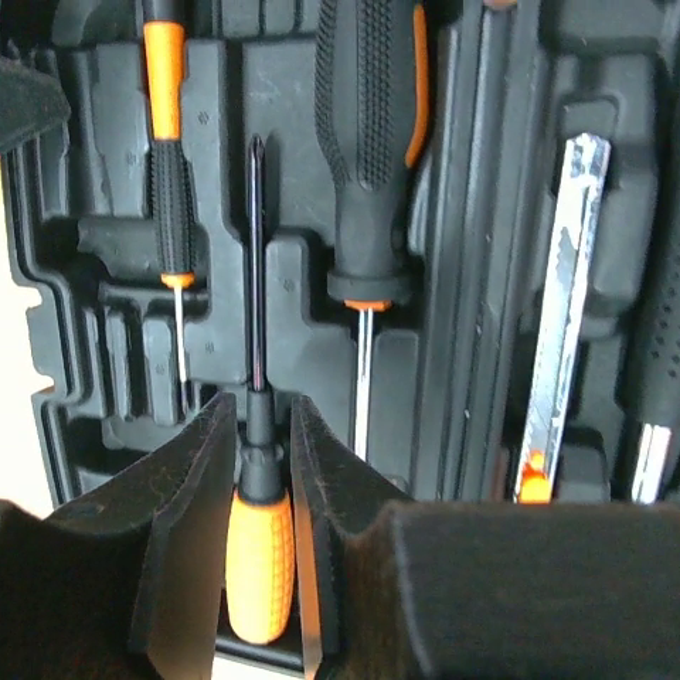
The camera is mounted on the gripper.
**Say how far the tool tip is from the orange-handled screwdriver @ x=259, y=530. Give it in inches.**
2.6

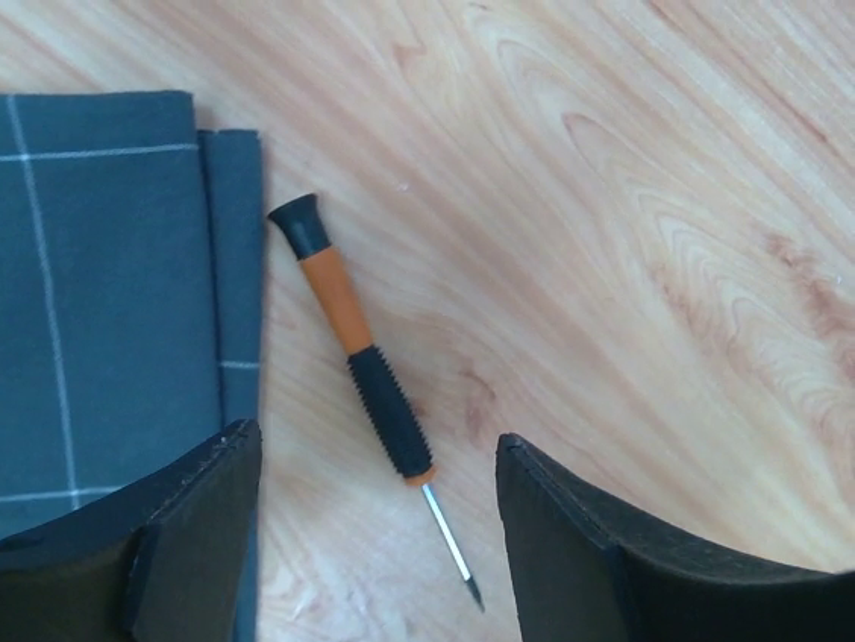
**Say how far the tool tip is from the orange-black screwdriver. Give it in inches.**
2.8

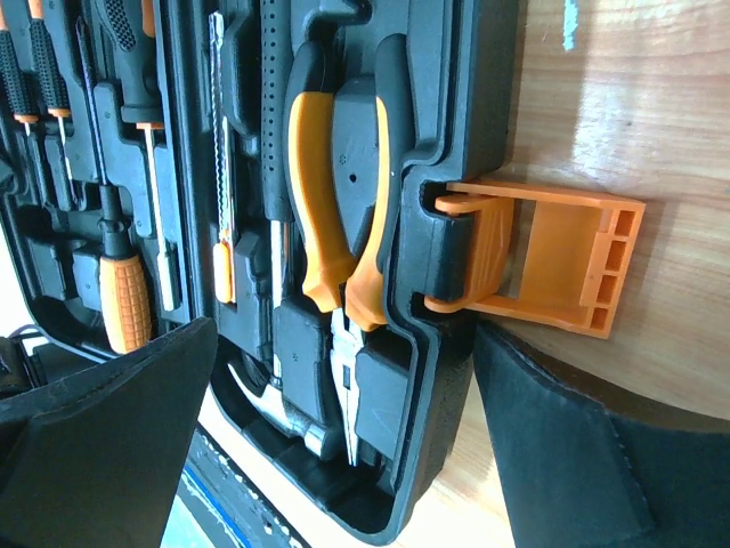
**Say how far the tool tip is from the black tool case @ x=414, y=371. Give it in inches.**
1.3

